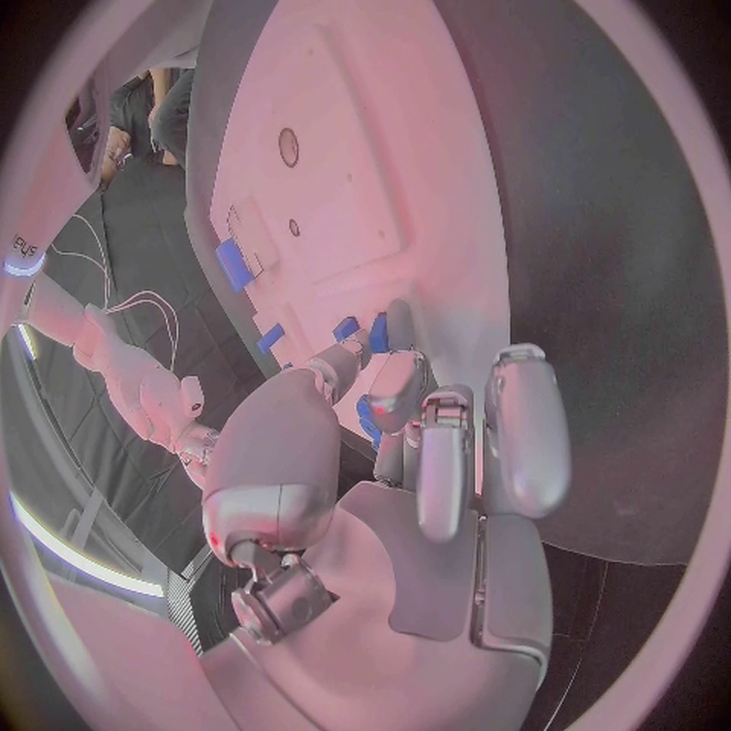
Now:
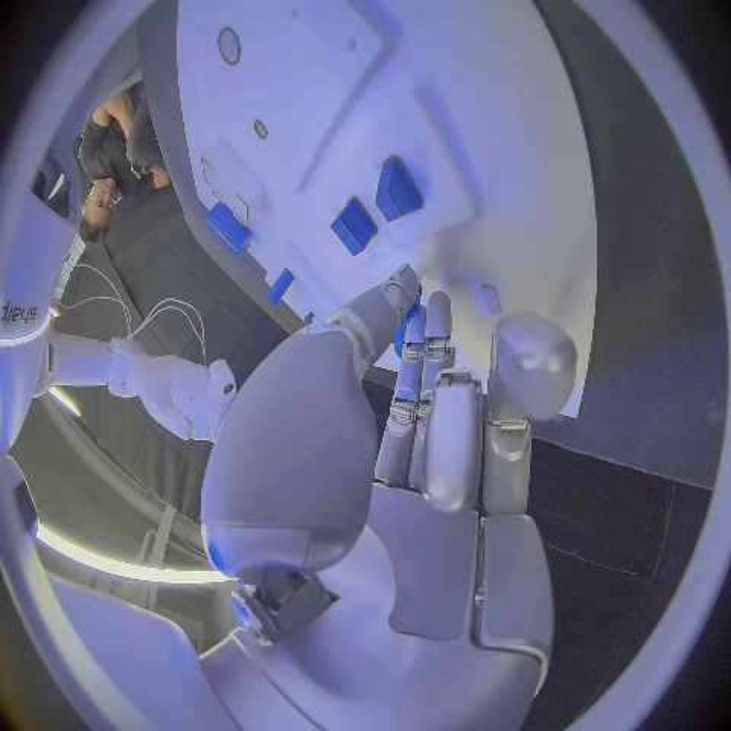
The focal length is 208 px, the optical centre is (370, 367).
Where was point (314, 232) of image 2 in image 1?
[313, 315]
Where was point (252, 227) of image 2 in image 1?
[257, 278]
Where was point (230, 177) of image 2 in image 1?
[254, 237]
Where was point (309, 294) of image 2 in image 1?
[294, 351]
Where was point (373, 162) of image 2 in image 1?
[374, 305]
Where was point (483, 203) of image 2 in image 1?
[439, 357]
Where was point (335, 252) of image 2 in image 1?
[327, 336]
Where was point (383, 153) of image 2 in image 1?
[382, 304]
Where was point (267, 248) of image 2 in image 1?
[265, 297]
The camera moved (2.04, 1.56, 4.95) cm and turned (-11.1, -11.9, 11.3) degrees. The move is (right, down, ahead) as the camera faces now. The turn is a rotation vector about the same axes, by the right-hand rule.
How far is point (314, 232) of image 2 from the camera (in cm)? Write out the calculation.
Match in image 1: (313, 315)
Lens distortion: too large to triangulate
Estimated depth ~ 16.0 cm
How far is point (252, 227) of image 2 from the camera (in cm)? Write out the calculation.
Match in image 1: (257, 278)
Lens distortion: too large to triangulate
Estimated depth ~ 22.2 cm
